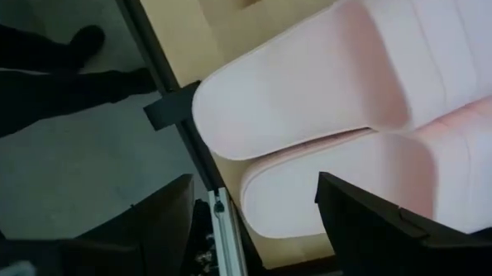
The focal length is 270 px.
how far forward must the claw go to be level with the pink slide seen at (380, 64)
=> roughly 3.0 in
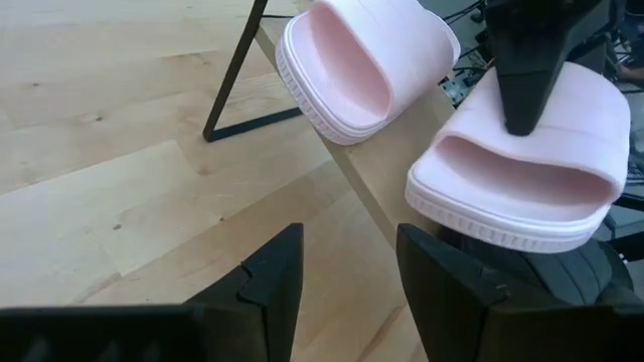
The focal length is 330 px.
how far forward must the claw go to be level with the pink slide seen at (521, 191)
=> roughly 2.9 in
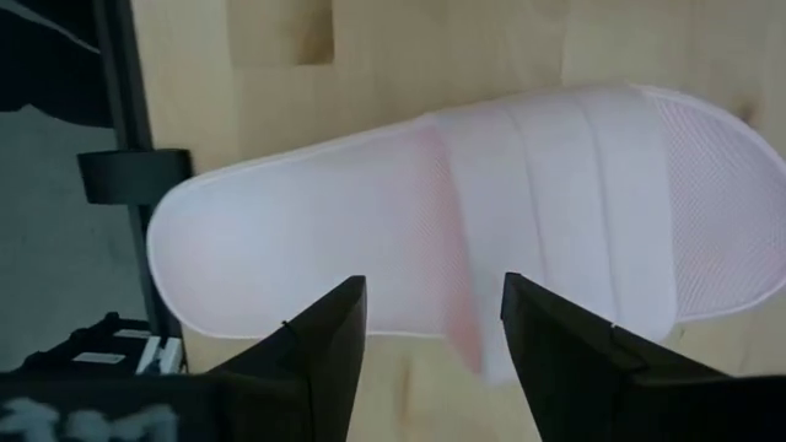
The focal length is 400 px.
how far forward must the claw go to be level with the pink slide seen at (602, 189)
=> roughly 1.0 in
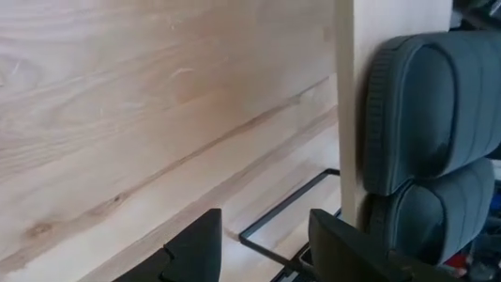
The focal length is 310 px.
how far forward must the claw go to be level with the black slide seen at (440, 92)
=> roughly 3.5 in
